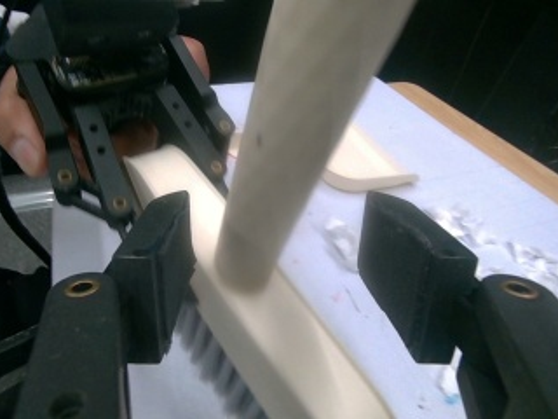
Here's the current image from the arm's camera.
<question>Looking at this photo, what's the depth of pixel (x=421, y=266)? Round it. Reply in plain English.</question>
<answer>It's roughly 8 cm from the lens.</answer>
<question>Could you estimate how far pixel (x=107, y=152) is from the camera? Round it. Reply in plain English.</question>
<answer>Maybe 15 cm.</answer>
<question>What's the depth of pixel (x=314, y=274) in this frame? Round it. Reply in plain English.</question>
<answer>I'd estimate 31 cm.</answer>
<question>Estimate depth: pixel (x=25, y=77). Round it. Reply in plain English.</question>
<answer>The camera is 14 cm from pixel (x=25, y=77).</answer>
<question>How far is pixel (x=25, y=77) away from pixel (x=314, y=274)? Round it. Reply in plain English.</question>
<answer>approx 23 cm</answer>
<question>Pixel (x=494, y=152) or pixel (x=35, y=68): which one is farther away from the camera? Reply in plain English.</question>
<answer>Pixel (x=494, y=152) is deeper.</answer>
